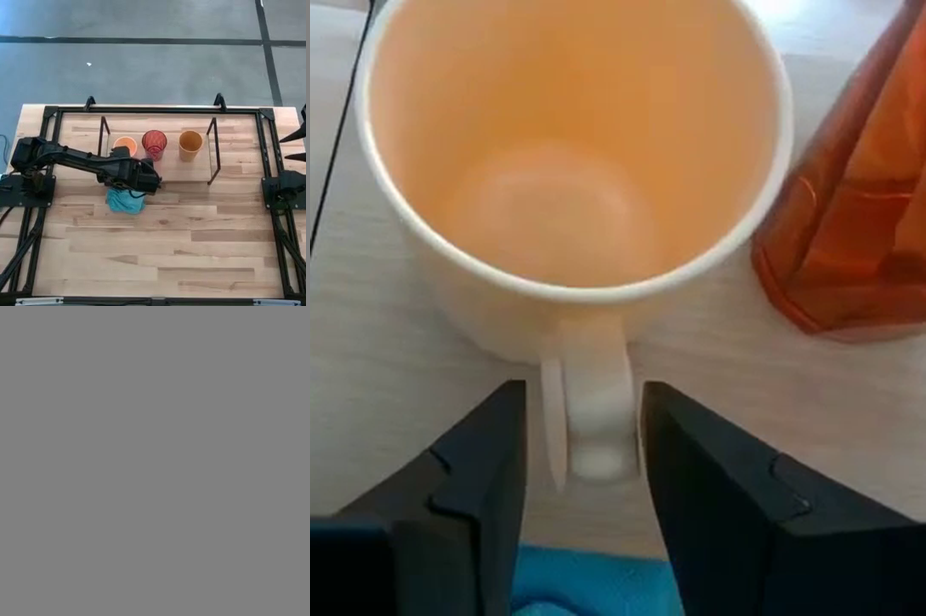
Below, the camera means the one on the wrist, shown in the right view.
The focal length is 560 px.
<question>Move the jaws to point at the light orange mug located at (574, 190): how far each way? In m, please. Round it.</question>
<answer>left 0.00, up 0.03</answer>
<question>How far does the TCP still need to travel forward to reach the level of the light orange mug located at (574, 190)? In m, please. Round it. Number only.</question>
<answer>0.08</answer>
